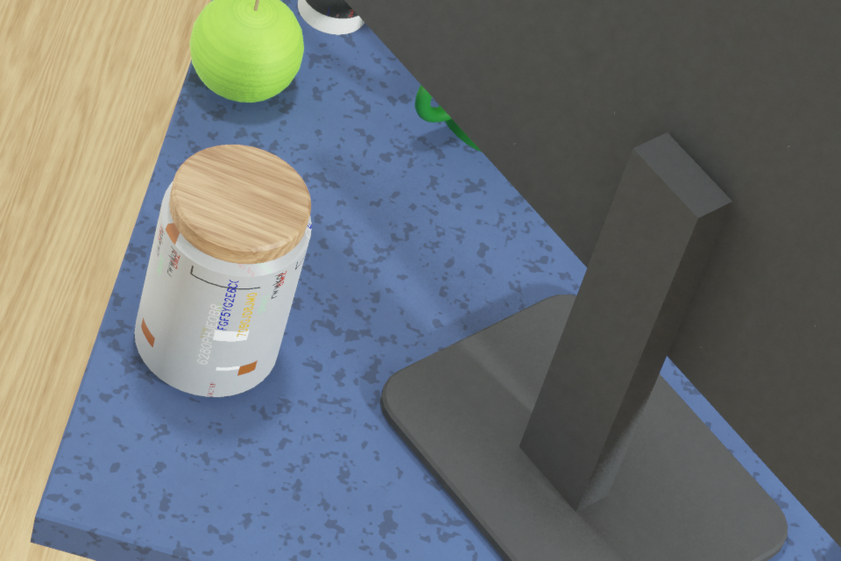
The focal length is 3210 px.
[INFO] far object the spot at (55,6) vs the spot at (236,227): The spot at (55,6)
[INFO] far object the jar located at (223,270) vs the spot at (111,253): The spot at (111,253)
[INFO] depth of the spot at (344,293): 1.98 m
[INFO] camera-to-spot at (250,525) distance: 1.85 m
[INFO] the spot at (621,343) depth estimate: 1.79 m
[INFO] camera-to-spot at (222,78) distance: 2.02 m
